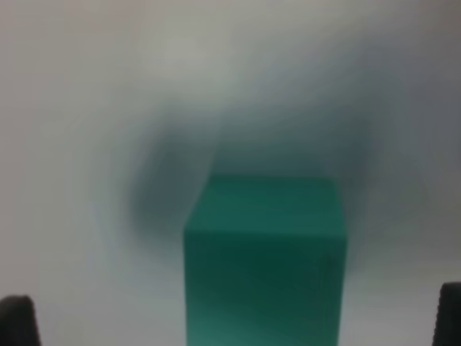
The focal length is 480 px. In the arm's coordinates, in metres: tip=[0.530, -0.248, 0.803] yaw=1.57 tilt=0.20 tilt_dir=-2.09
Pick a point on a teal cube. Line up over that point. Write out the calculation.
Teal cube: pixel (266, 237)
Spot straight below the gripper: (229, 300)
Offset right in the image ≈ 0.009 m
Offset up in the image ≈ 0.017 m
Image right, in the arm's axes = (cos(yaw), sin(yaw)) = (cos(1.57), sin(1.57)) = (0.001, 1.000)
Image up, in the arm's axes = (-sin(yaw), cos(yaw)) = (-1.000, 0.001)
Move = offset right · image right + offset up · image up = 0.009 · (0.001, 1.000) + 0.017 · (-1.000, 0.001) = (-0.017, 0.009) m
New position = tip + move = (0.530, -0.248) + (-0.017, 0.009) = (0.513, -0.239) m
Length of the move = √((-0.017)² + 0.009²) = 0.019 m
Already lined up (within 0.02 m)? 0.019 < 0.02, so yes
